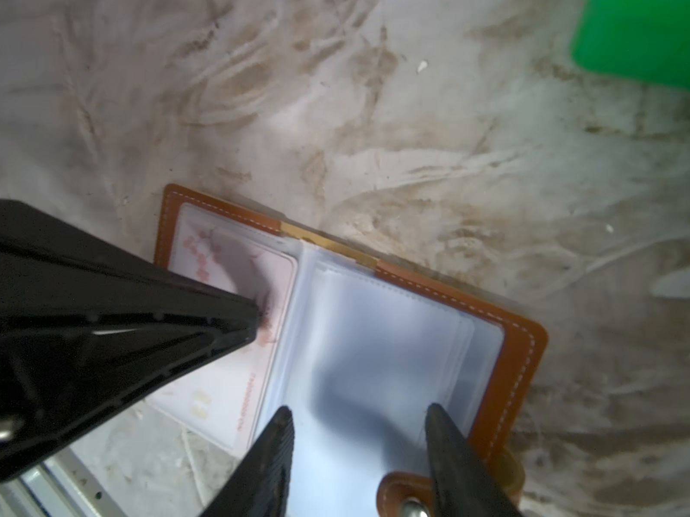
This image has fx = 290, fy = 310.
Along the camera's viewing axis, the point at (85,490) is 19.2 cm out.
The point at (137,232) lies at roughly 15.4 cm from the camera.
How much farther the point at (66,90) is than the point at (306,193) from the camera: 4.7 cm.
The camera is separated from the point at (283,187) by 12.1 cm.
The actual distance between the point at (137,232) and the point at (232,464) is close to 11.8 cm.
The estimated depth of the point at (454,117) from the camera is 9.5 cm.
